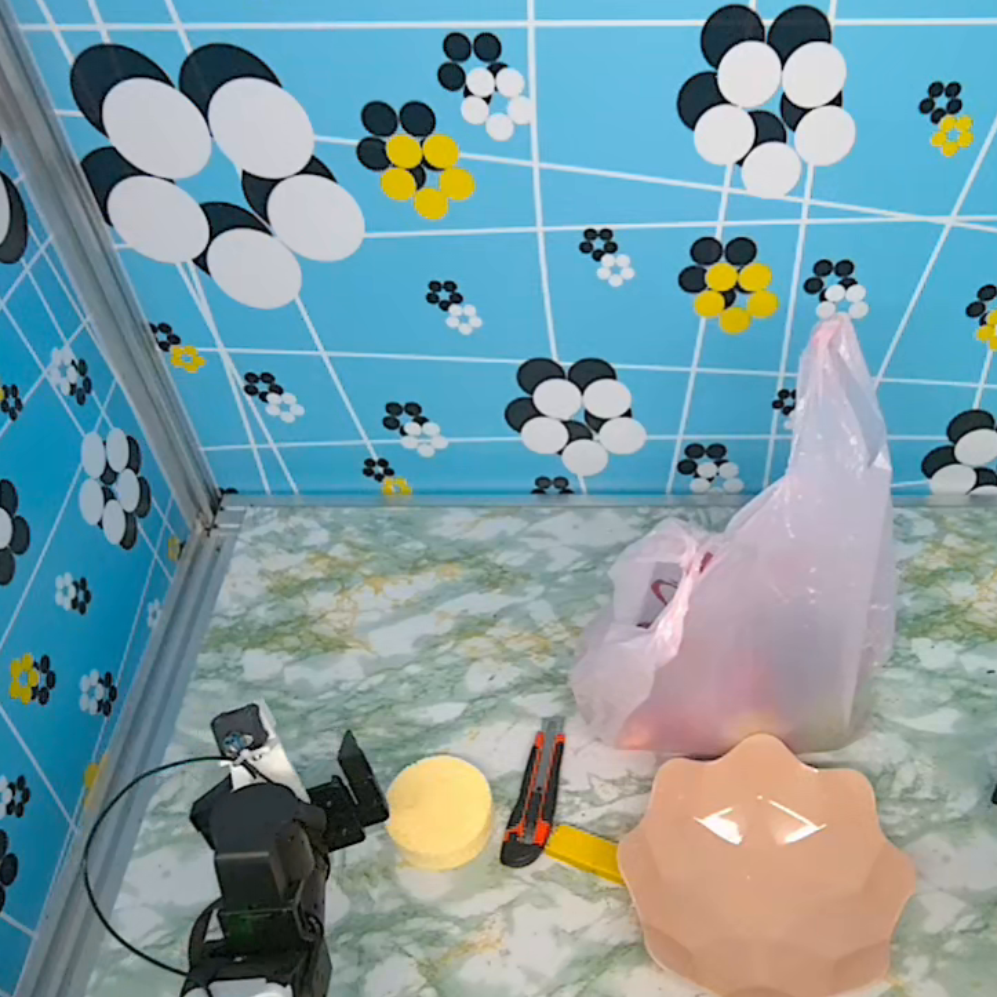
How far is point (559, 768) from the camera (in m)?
1.000
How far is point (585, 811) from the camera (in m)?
0.971
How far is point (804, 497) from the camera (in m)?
0.865
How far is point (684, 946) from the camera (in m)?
0.860
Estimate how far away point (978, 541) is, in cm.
119.0
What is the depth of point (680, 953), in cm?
85.8
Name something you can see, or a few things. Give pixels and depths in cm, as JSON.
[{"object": "pink plastic bag", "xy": [763, 623], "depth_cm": 90.1}, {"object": "pink scalloped fruit plate", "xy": [760, 876], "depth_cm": 92.7}, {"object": "yellow flat piece", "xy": [577, 848], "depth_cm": 93.8}]
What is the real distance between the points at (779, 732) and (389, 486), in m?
0.601
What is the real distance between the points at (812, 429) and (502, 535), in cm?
47.6
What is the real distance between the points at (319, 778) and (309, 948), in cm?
14.2
